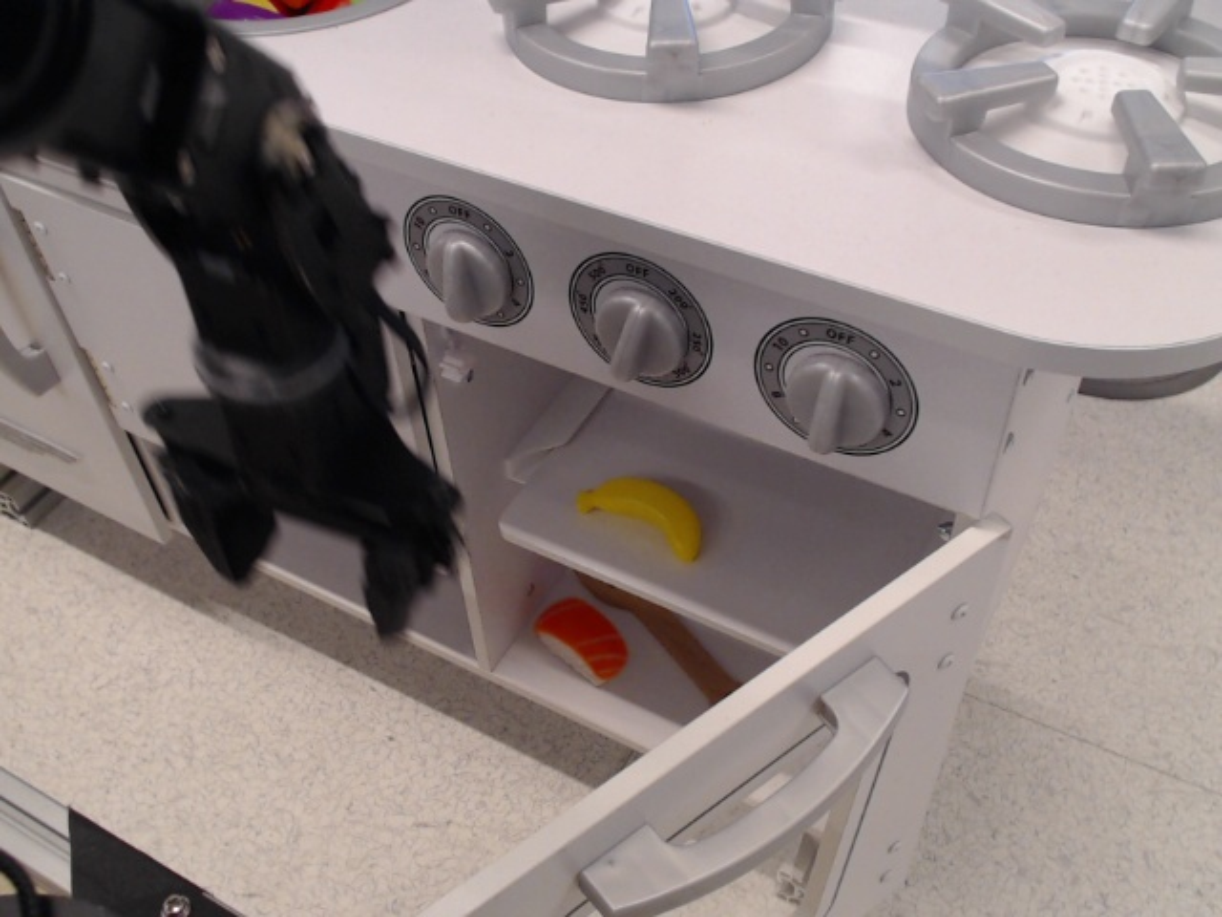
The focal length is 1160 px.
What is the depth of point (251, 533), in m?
0.385
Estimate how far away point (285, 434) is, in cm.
31.5
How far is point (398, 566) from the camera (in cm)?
33.7
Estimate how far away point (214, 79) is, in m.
0.219
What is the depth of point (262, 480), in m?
0.334
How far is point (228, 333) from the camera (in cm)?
29.2
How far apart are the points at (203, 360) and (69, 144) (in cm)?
10.8
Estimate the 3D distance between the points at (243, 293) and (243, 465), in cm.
7.2
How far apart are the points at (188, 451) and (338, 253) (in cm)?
10.7
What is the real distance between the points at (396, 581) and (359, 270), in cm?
9.8
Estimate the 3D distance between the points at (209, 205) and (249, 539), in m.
0.175
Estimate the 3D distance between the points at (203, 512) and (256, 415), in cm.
5.9
